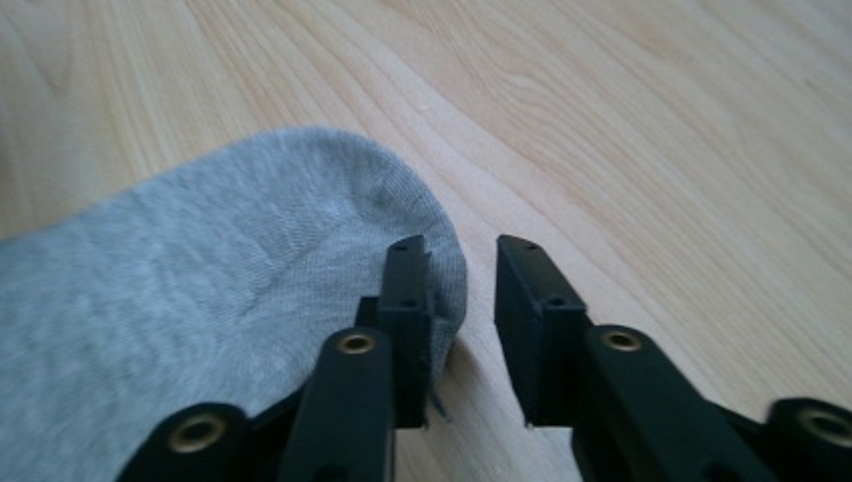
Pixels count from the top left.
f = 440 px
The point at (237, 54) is 0.000 m above the table.
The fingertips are 0.017 m off the table.
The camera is 0.116 m above the table.
